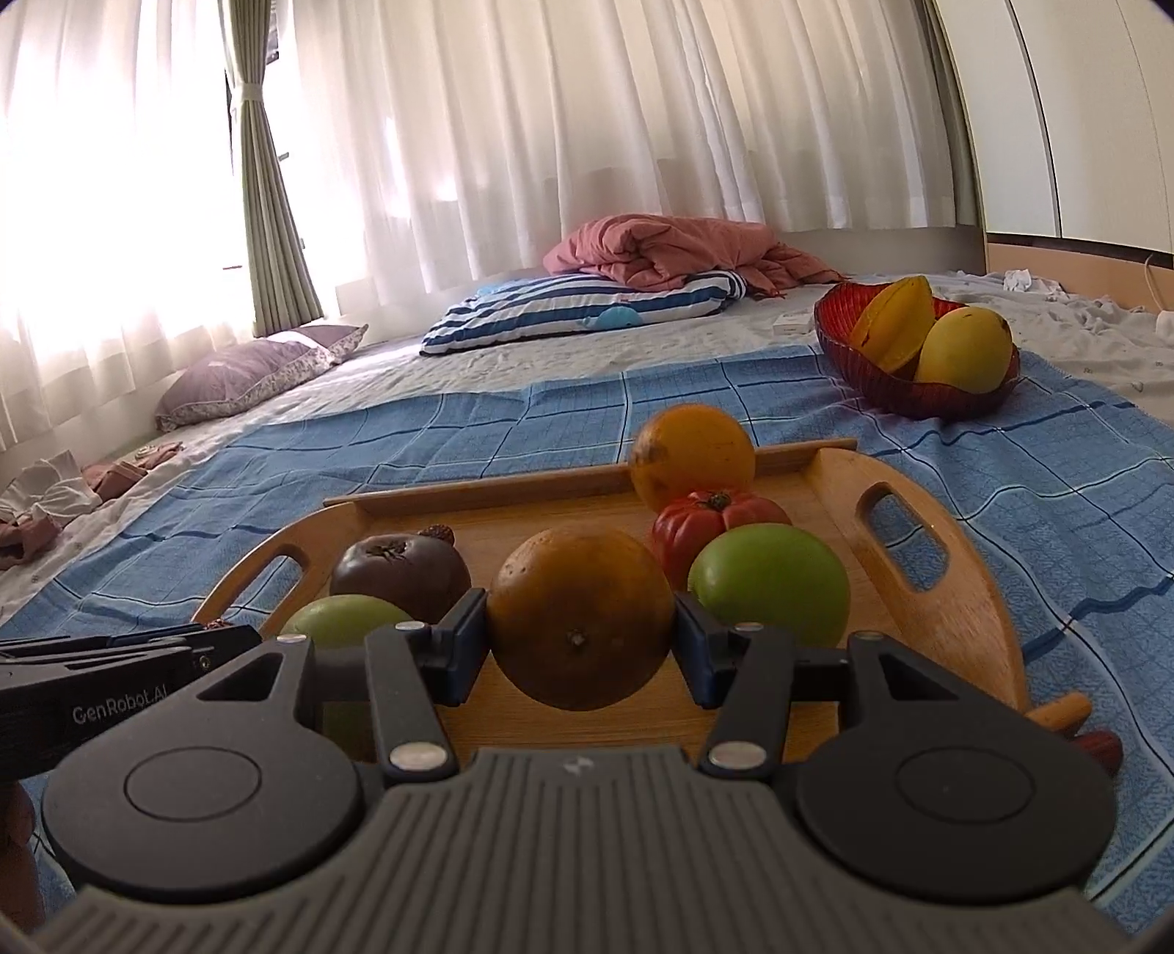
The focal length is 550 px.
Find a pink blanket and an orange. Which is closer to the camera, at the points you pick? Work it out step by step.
Pink blanket: at (650, 253), depth ~ 107.2 cm
Orange: at (690, 448), depth ~ 26.9 cm
Compare the depths: 26.9 < 107.2
Closer to the camera: orange
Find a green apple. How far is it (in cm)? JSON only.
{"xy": [772, 574], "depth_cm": 16.2}
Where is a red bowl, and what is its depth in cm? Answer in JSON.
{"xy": [837, 312], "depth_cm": 49.7}
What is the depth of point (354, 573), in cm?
22.1
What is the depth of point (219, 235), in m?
1.406
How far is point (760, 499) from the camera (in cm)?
22.8
